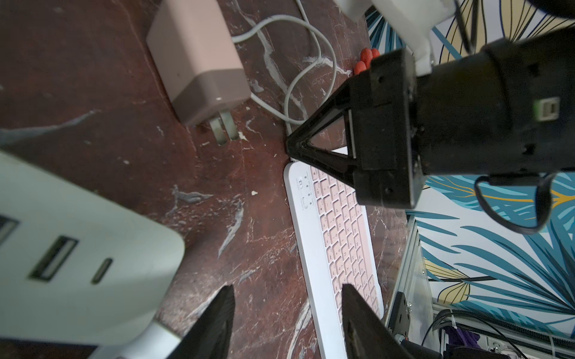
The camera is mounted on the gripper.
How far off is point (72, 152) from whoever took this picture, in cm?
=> It's about 8.4 cm away.
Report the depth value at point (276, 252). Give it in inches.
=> Depth: 6.4 in.
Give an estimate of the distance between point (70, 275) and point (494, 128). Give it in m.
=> 0.165 m
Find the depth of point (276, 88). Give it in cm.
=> It's 17.9 cm away.
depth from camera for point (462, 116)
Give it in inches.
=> Close to 3.5 in.
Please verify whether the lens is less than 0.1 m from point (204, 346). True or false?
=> true
